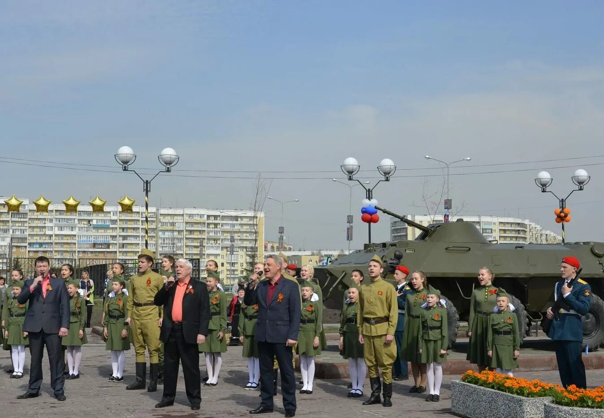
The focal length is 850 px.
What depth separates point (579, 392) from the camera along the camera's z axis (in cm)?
812

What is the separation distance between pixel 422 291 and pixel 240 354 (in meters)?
6.59

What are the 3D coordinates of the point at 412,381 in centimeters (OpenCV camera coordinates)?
(172, 268, 1321)

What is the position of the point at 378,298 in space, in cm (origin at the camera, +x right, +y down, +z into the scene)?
(97, 113, 1074)

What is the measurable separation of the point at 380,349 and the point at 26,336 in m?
4.81

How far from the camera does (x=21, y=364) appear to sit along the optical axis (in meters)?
13.6

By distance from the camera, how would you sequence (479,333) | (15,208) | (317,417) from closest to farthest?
(317,417) → (479,333) → (15,208)

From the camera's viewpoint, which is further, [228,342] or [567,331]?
[228,342]

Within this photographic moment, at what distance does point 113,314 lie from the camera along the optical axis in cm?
1306

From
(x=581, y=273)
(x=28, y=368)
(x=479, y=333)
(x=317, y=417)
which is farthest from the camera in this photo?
(x=581, y=273)

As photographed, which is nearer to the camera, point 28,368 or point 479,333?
point 479,333

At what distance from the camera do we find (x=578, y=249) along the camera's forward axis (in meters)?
18.8

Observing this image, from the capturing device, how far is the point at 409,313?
38.9ft

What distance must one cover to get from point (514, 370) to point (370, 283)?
4.53 m

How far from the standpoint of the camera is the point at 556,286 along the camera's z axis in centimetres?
1001

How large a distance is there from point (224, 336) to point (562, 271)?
522 cm

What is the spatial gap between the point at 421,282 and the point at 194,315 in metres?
3.28

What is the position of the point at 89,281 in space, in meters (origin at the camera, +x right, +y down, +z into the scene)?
(-5.71, 1.94, 22.80)

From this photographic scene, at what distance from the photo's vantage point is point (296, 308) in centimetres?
1004

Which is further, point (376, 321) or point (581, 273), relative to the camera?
point (581, 273)

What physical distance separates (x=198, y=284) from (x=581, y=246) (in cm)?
1121

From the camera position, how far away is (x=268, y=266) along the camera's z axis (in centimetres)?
1009

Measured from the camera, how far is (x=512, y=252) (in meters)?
18.1
